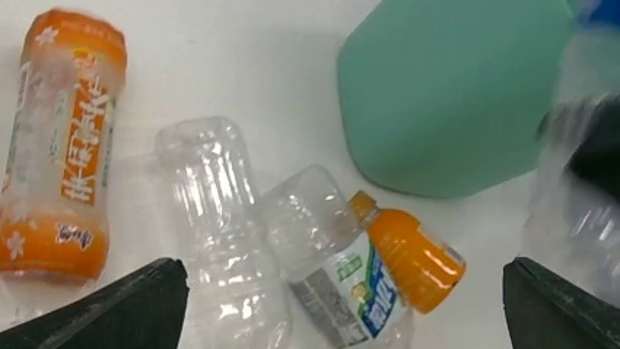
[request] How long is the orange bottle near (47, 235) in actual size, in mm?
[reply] About 171 mm, I think.
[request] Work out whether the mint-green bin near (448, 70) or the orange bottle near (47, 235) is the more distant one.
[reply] The mint-green bin is further.
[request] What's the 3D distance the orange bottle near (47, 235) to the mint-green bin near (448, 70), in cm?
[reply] About 30.5 cm apart.
